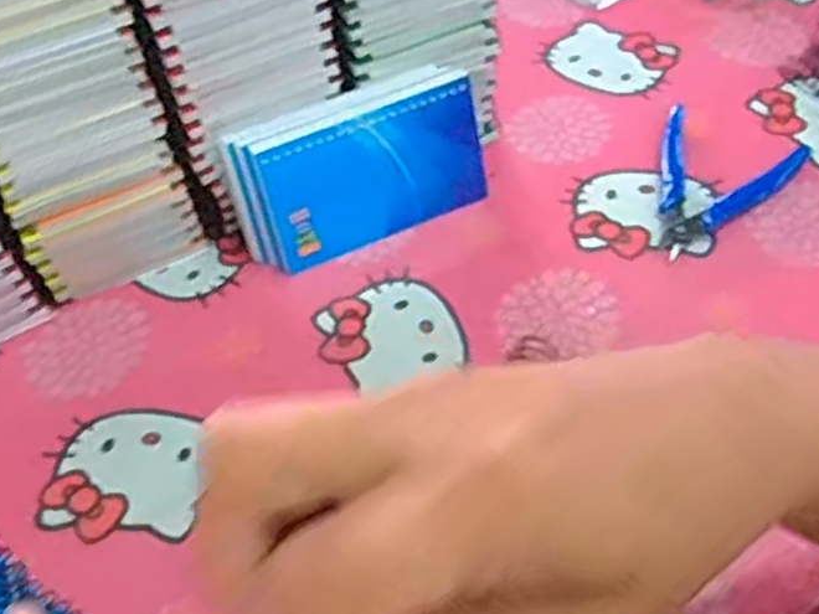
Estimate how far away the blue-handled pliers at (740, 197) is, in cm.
55.4
